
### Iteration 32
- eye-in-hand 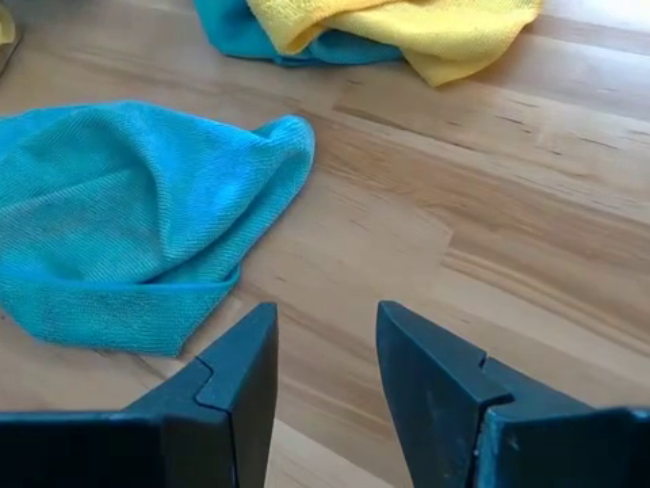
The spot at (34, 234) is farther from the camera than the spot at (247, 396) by 187 mm.
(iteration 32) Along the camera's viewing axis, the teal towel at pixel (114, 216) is 251 mm out.

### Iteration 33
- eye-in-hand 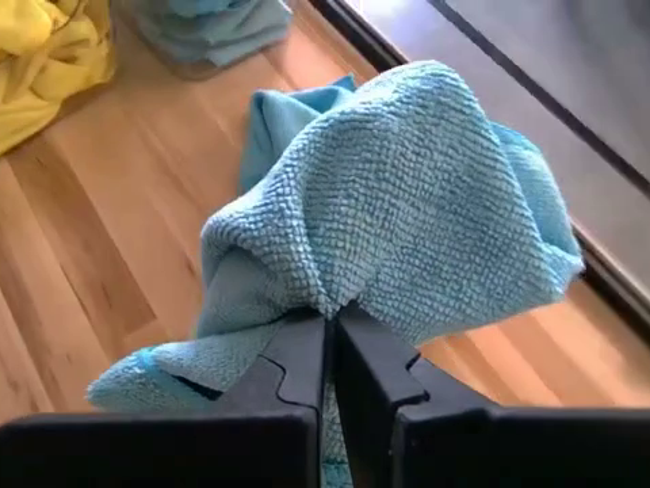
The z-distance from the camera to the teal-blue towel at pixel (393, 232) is 110 mm.

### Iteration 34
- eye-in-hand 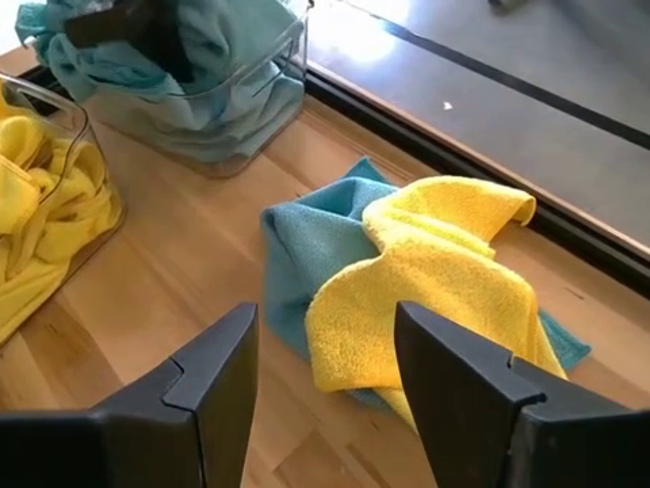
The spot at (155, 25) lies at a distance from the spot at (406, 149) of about 247 mm.
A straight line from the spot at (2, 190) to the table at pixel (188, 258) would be 147 mm long.
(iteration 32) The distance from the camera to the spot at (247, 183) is 234 mm.
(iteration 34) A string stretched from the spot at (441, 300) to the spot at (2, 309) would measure 318 mm.
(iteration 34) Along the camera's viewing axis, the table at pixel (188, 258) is 373 mm out.
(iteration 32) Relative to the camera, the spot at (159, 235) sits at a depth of 239 mm.
